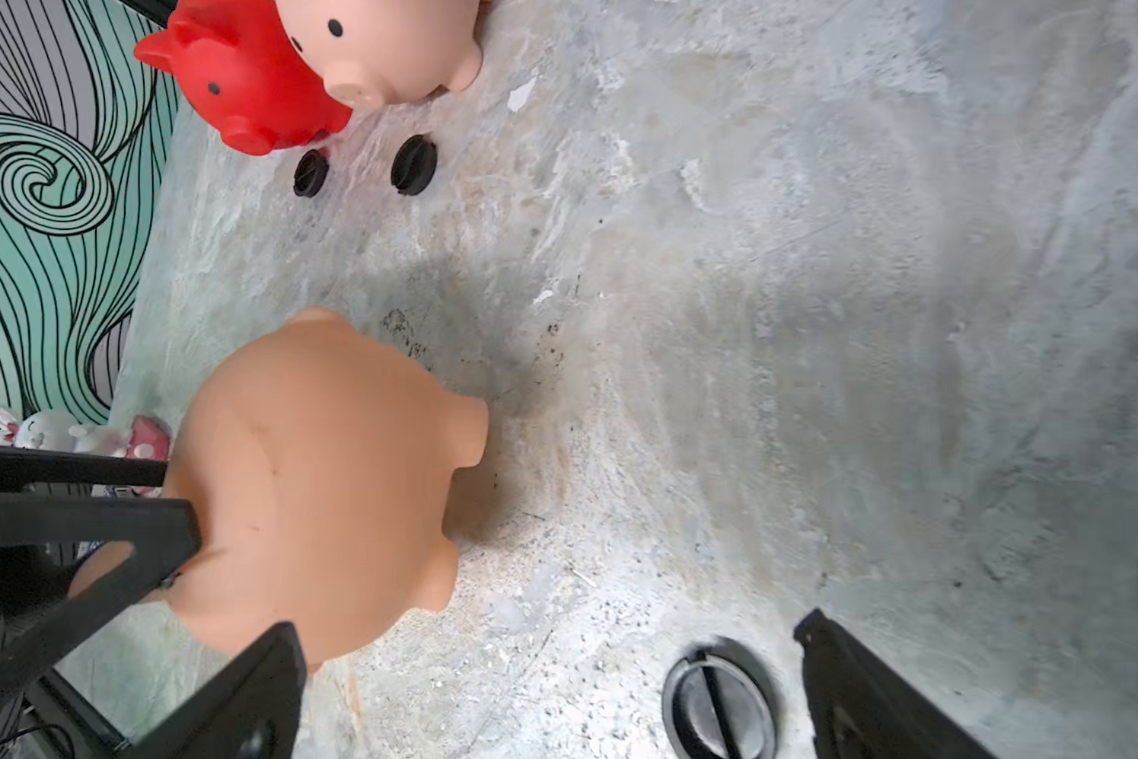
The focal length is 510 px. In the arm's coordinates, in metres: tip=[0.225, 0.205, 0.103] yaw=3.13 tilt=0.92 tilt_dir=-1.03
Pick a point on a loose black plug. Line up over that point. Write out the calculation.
Loose black plug: pixel (717, 711)
Going straight down, the gripper lands at: (713, 593)
Error right in the image: about -0.001 m
Error up in the image: about -0.033 m
Image right, in the arm's axes = (cos(yaw), sin(yaw)) = (cos(3.13), sin(3.13)) = (-1.000, 0.012)
Image up, in the arm's axes = (-sin(yaw), cos(yaw)) = (-0.012, -1.000)
Move = error right * image right + error up * image up = -0.001 * (-1.000, 0.012) + (-0.033) * (-0.012, -1.000) = (0.001, 0.033) m
Goal = tip + move = (0.225, 0.205) + (0.001, 0.033) = (0.226, 0.238) m
Length of the move = sqrt(0.001^2 + 0.033^2) = 0.033 m
Lined up already (within 0.02 m)? 0.033 >= 0.02, so no
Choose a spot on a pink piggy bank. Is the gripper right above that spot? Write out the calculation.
Pink piggy bank: pixel (374, 10)
Going straight down, the gripper lands at: (713, 593)
Error right in the image: about -0.118 m
Error up in the image: about 0.241 m
Image right, in the arm's axes = (cos(yaw), sin(yaw)) = (cos(3.13), sin(3.13)) = (-1.000, 0.012)
Image up, in the arm's axes = (-sin(yaw), cos(yaw)) = (-0.012, -1.000)
Move = error right * image right + error up * image up = -0.118 * (-1.000, 0.012) + 0.241 * (-0.012, -1.000) = (0.115, -0.242) m
Goal = tip + move = (0.225, 0.205) + (0.115, -0.242) = (0.340, -0.037) m
Length of the move = sqrt(0.115^2 + (-0.242)^2) = 0.268 m
Lined up (within 0.02 m)? 0.268 >= 0.02, so no
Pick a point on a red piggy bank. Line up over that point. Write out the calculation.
Red piggy bank: pixel (247, 73)
Going straight down, the gripper lands at: (713, 593)
Error right in the image: about -0.238 m
Error up in the image: about 0.266 m
Image right, in the arm's axes = (cos(yaw), sin(yaw)) = (cos(3.13), sin(3.13)) = (-1.000, 0.012)
Image up, in the arm's axes = (-sin(yaw), cos(yaw)) = (-0.012, -1.000)
Move = error right * image right + error up * image up = -0.238 * (-1.000, 0.012) + 0.266 * (-0.012, -1.000) = (0.235, -0.269) m
Goal = tip + move = (0.225, 0.205) + (0.235, -0.269) = (0.460, -0.064) m
Length of the move = sqrt(0.235^2 + (-0.269)^2) = 0.357 m
Lined up already (within 0.02 m)? 0.357 >= 0.02, so no
